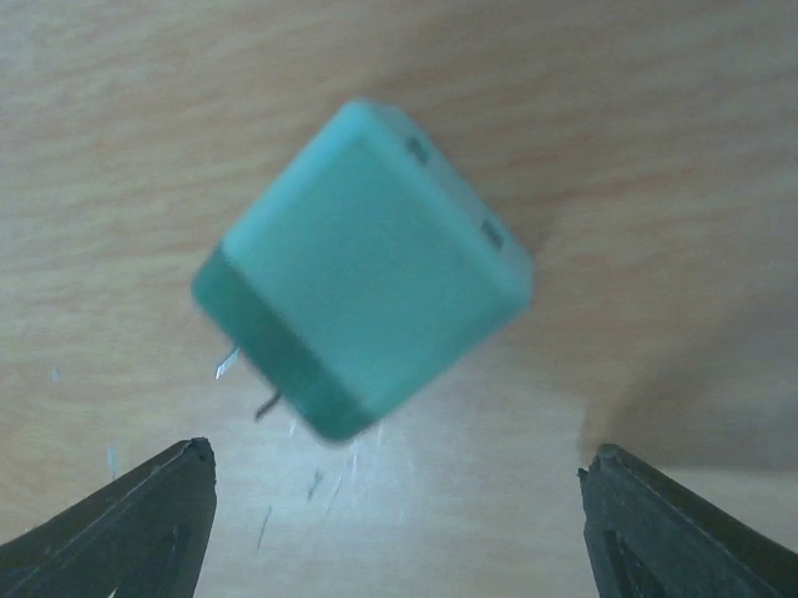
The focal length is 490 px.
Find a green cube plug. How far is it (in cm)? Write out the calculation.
Position in the image: (363, 267)
Endpoints: (268, 189), (433, 378)
Span in the image = √((433 − 268)² + (378 − 189)²) = 251 px
Real span ≈ 3.9 cm
Depth = focal length × real span ÷ span in the image = 490 × 3.9 ÷ 251 = 7.6 cm
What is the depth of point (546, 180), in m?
0.087
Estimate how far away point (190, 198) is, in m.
0.109
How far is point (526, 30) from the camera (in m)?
0.081
